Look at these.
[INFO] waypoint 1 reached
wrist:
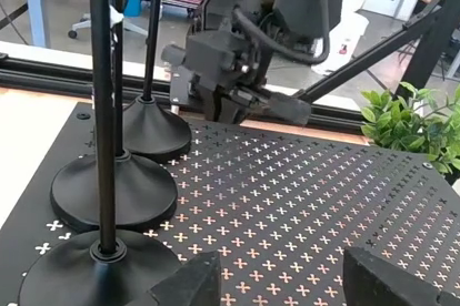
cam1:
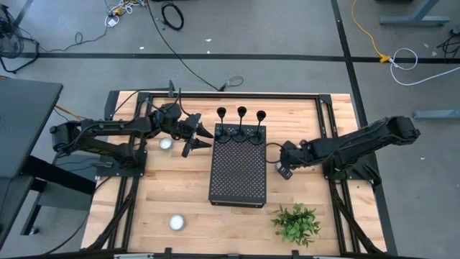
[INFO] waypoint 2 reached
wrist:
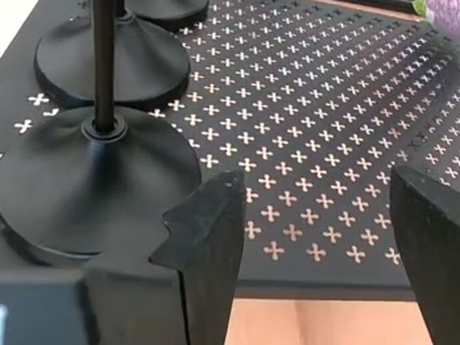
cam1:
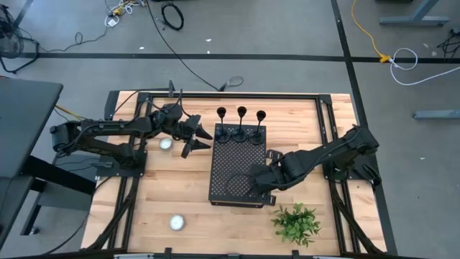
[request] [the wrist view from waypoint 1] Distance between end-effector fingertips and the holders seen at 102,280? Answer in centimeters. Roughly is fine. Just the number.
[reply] 8
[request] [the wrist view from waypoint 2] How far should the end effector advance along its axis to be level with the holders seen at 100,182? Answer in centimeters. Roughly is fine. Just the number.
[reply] 2
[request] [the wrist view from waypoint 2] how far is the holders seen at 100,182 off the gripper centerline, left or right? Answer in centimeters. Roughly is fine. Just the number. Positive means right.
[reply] -7
